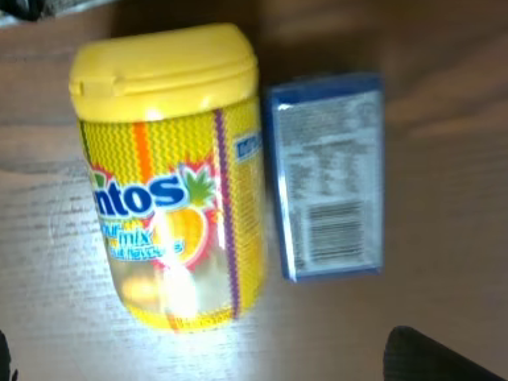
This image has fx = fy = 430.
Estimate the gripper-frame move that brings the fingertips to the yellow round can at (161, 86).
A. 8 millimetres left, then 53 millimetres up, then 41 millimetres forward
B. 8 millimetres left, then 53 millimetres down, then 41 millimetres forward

A

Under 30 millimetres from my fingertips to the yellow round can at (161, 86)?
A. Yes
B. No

B

